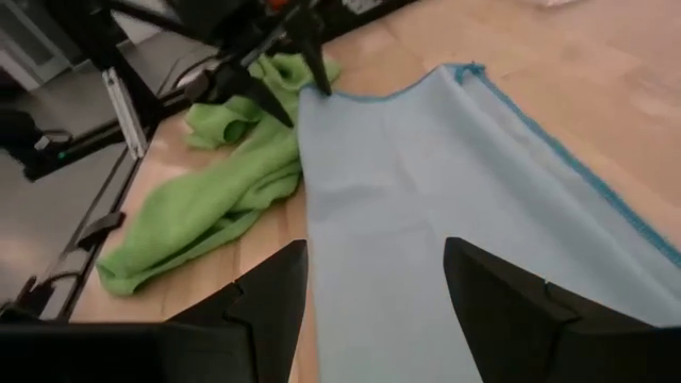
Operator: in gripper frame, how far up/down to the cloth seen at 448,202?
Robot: 40 mm down
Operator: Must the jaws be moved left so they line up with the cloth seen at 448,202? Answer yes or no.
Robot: No
